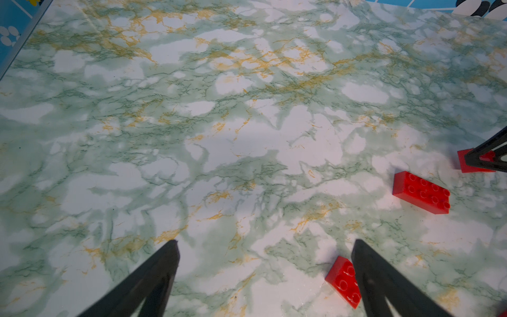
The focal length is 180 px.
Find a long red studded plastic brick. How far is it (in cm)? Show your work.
Location: (412, 188)
Opposite edges: (416, 205), (427, 181)
Span in pixels = √((427 - 416)² + (205 - 181)²) = 26 px
True span ≈ 3.4 cm
Distance = focal length × true span / span in pixels = 180 × 3.4 / 26 = 23.5 cm
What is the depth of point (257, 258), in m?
0.21
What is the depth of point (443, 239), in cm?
23.9
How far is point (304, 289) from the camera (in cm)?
20.3
